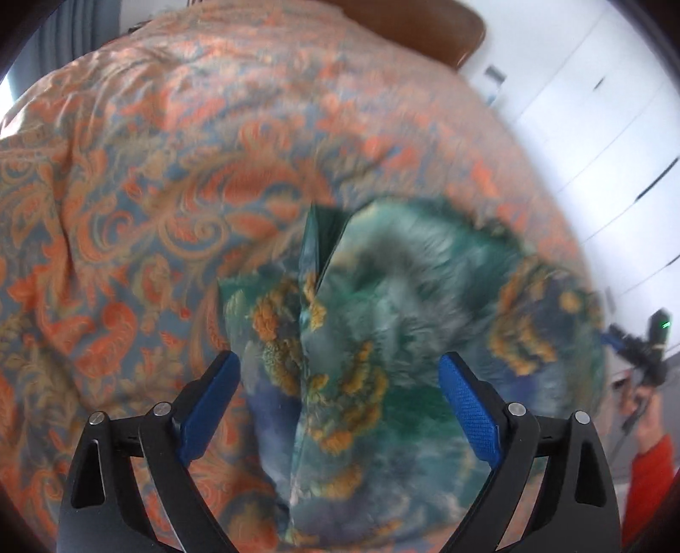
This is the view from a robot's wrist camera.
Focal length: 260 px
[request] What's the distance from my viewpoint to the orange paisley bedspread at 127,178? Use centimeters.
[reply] about 18.6 centimeters
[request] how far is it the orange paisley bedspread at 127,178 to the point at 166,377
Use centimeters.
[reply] about 20.1 centimeters
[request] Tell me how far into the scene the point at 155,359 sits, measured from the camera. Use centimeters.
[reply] about 14.4 centimeters
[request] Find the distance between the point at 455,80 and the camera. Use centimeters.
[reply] about 99.6 centimeters
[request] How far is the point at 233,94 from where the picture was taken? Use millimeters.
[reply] about 283 millimeters
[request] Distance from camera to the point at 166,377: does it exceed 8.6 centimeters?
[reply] yes
